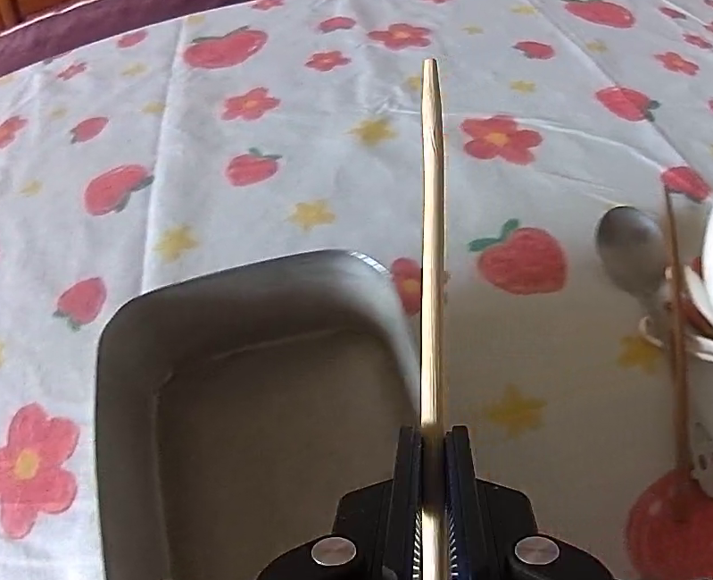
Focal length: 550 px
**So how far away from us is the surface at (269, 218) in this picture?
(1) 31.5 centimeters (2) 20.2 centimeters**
1

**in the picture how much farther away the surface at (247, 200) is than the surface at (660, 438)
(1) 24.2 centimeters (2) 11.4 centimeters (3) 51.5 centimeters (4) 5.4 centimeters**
2

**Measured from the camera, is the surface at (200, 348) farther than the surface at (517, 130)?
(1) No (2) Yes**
1

